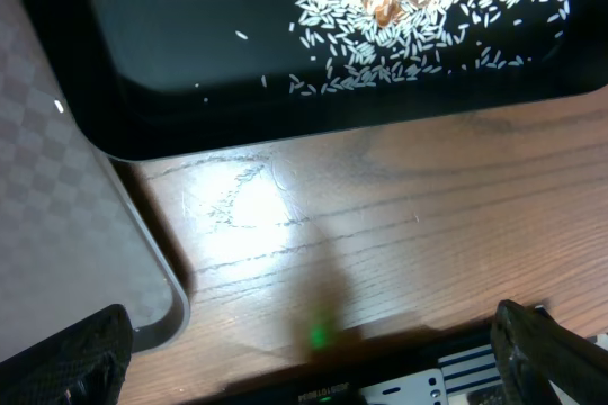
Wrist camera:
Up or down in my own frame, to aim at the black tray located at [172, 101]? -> up
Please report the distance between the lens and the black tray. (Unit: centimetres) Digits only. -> 20.4
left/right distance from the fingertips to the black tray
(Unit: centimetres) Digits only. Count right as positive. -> -7.4
